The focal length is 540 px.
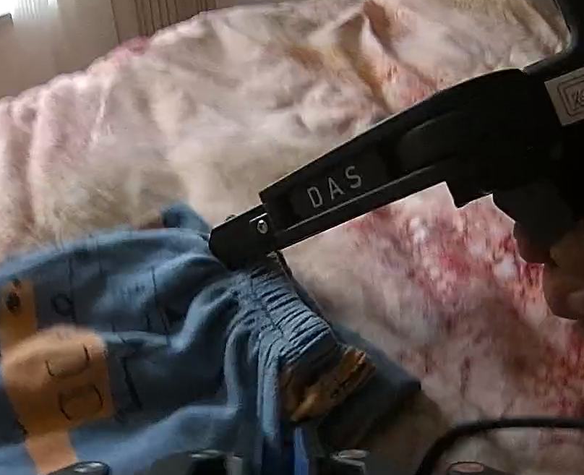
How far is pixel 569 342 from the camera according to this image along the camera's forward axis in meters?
0.210

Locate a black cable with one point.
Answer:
(563,425)

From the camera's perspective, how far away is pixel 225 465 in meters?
0.097

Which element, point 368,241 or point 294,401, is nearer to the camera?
point 294,401

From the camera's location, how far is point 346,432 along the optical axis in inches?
7.05

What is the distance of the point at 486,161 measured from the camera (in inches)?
5.13

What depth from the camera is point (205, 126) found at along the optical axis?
0.380 meters

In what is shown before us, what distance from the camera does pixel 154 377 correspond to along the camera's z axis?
0.604ft

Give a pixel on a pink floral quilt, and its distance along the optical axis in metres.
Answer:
[201, 104], 0.413 metres

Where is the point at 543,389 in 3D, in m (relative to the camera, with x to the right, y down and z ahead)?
(0.100, 0.058, 0.193)

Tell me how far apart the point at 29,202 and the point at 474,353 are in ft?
0.908

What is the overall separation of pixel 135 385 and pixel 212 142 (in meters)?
0.209

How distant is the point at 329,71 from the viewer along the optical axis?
47.0cm

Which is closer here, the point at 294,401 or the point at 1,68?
the point at 294,401

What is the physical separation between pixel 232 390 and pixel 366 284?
3.89 inches

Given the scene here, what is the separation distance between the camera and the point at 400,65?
484 mm

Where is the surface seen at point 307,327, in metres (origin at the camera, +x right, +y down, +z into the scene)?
(0.005, 0.030, 0.181)

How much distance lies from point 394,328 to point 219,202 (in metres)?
0.129

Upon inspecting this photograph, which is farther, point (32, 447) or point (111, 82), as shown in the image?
point (111, 82)

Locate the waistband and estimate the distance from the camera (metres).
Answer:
[280,306], 0.194 metres
